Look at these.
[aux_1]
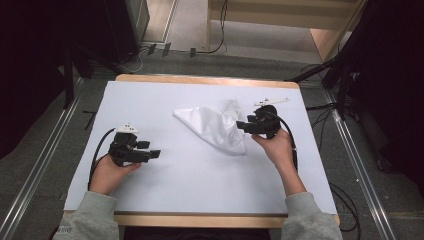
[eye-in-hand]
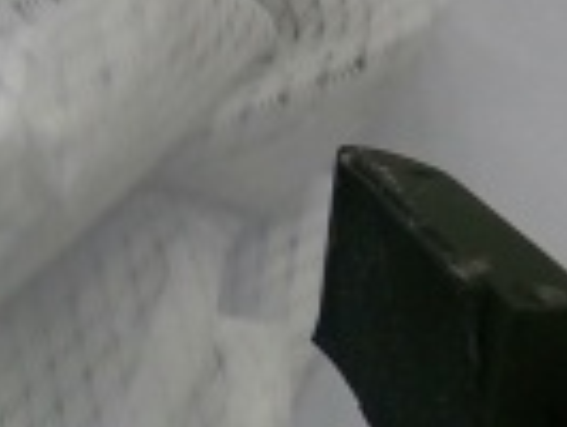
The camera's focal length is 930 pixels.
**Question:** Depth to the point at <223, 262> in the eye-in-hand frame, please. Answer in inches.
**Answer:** 7.5 inches

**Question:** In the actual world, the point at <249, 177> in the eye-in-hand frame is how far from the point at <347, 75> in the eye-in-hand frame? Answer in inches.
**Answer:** 1.2 inches

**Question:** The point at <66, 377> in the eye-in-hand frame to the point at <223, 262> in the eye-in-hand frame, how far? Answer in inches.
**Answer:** 1.6 inches

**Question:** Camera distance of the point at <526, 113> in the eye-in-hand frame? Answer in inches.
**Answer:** 8.7 inches

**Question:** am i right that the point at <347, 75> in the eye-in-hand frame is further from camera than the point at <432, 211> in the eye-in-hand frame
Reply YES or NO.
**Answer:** YES

